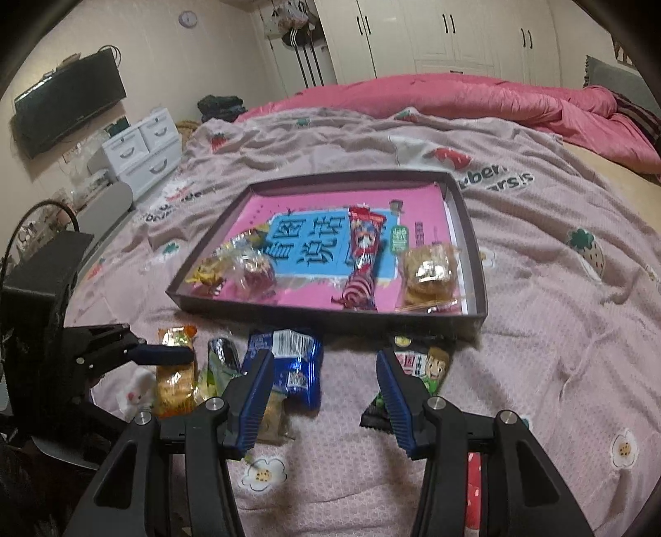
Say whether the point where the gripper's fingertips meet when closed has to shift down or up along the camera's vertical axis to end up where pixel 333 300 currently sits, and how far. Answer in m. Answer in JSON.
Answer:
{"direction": "up", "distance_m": 0.027}

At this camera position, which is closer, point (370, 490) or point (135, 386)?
point (370, 490)

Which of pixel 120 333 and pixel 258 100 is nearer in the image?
pixel 120 333

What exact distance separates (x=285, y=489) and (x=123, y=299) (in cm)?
35.5

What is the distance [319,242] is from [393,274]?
0.300ft

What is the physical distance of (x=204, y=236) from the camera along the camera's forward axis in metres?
0.292

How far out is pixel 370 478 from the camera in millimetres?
121

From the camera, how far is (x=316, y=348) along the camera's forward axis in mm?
185

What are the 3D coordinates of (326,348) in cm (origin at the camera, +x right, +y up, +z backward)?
(-0.1, -4.7, -19.6)

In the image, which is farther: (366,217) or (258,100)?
(258,100)

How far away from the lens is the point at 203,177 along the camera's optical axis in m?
0.502

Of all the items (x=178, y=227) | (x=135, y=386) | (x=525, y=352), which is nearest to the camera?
(x=525, y=352)

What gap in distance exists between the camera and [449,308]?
0.587 feet

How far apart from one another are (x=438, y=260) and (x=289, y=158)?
397 millimetres

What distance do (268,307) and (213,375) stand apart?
0.226 feet

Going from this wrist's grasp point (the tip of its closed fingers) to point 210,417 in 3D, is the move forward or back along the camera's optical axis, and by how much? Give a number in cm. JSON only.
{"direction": "back", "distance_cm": 6.1}

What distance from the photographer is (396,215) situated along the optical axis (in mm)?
282

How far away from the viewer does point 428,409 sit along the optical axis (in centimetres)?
7.3

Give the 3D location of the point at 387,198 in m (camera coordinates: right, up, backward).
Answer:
(0.078, 0.117, -0.309)

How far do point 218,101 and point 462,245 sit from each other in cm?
229.0

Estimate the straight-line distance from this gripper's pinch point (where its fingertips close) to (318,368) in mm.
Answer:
55

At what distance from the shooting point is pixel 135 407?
7.21 inches

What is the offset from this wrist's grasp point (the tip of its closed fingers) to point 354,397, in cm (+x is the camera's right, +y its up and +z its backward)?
(1.8, -3.9, -3.5)

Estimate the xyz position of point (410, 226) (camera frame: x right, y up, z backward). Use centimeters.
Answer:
(9.2, 6.9, -26.5)

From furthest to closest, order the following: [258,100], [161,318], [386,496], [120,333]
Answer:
[258,100], [161,318], [120,333], [386,496]

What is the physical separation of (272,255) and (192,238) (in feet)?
0.615

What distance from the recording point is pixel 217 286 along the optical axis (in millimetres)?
265
